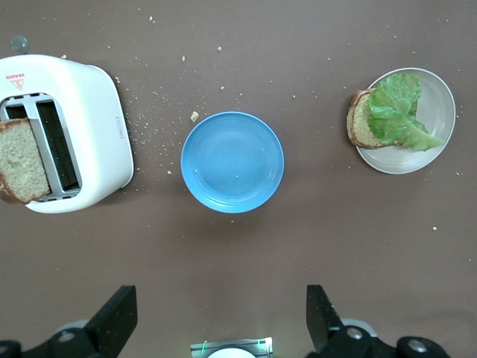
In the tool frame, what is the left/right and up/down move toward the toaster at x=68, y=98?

Left 22.4cm and up 15.5cm.

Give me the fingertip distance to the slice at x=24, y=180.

35.3cm.

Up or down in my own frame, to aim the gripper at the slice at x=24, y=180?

Up.

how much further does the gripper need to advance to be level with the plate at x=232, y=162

41.7cm.

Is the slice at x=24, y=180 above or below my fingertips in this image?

Above.

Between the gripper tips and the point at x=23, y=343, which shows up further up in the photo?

The gripper tips.

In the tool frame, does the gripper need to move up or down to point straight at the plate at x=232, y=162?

Up.

